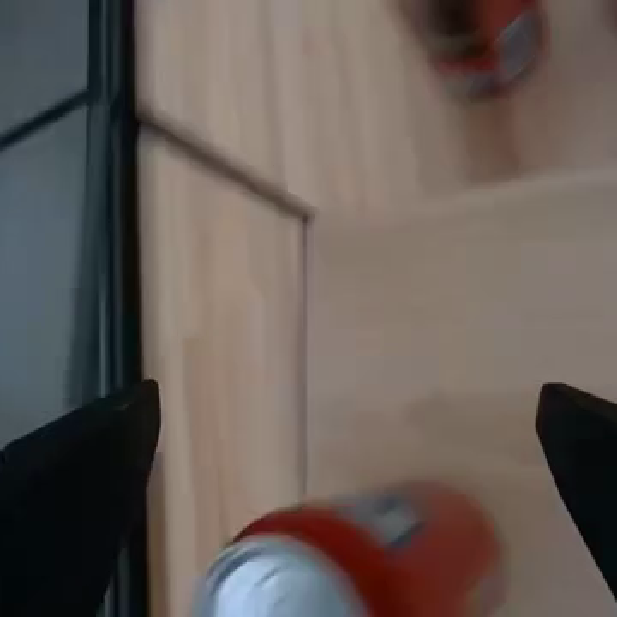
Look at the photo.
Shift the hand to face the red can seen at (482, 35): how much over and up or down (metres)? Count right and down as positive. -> 0.071, -0.090
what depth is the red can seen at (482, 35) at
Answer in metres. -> 0.256
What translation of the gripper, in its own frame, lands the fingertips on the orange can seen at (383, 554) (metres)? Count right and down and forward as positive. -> 0.009, 0.050, 0.015
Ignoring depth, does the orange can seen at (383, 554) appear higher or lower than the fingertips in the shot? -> lower
